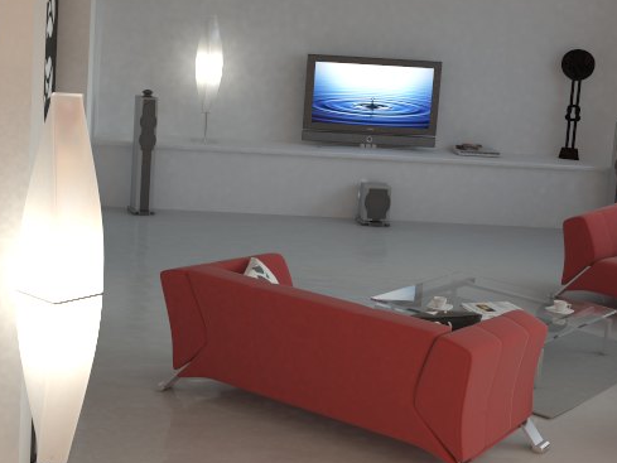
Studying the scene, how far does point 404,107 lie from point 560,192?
5.79 ft

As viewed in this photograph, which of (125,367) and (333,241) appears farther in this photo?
(333,241)

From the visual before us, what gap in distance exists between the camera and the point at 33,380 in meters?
4.10

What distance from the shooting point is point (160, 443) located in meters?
5.45

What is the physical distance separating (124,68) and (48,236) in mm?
7456

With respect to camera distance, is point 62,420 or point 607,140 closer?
point 62,420

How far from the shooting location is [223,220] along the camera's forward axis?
1058 centimetres

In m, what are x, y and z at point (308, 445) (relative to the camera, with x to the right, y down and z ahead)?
(0.00, 1.04, 5.57)

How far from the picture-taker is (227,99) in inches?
445

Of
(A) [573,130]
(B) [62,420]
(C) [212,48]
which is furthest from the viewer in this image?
(A) [573,130]

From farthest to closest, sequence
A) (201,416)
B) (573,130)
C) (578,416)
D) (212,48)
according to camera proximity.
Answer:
(573,130) → (212,48) → (578,416) → (201,416)

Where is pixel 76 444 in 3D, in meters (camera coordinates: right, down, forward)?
(-1.10, 1.01, 5.35)

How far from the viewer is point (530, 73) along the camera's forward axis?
1162cm

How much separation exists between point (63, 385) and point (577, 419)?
320cm

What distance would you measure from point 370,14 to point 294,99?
1.15 meters

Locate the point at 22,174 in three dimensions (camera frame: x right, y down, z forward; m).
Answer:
(-1.09, -0.21, 4.20)

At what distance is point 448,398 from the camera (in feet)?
16.7

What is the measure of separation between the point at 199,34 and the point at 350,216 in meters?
2.37

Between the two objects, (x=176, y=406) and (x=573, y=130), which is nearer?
(x=176, y=406)

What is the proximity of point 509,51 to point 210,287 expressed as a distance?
22.1ft

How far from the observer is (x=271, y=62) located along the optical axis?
1128 cm

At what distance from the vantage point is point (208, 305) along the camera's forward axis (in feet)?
18.9

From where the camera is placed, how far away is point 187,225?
10245mm
